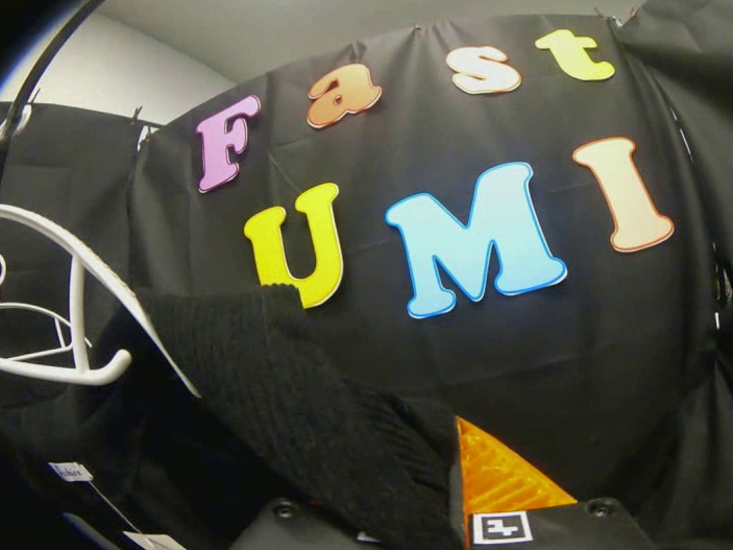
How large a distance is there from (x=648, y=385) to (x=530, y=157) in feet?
2.061

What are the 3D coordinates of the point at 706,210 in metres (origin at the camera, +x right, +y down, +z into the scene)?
(0.737, -0.174, 0.431)

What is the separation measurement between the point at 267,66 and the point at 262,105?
6.280 ft

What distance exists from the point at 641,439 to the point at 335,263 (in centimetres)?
84.6

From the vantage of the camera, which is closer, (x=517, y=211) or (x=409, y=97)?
(x=517, y=211)

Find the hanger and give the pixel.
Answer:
(79, 311)

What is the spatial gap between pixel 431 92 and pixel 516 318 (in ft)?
2.164

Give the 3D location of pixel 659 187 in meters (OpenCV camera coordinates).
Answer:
(0.640, -0.235, 0.505)

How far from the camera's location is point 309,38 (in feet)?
6.150

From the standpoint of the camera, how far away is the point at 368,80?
797 millimetres

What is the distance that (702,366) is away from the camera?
1.417ft

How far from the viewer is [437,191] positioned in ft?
2.216

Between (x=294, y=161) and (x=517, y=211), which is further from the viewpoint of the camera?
(x=294, y=161)

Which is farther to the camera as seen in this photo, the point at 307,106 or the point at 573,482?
the point at 307,106

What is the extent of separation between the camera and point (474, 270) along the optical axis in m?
0.619

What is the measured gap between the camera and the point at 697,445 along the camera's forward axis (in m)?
0.404

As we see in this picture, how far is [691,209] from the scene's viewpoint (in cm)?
46.1

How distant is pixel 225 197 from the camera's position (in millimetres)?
876
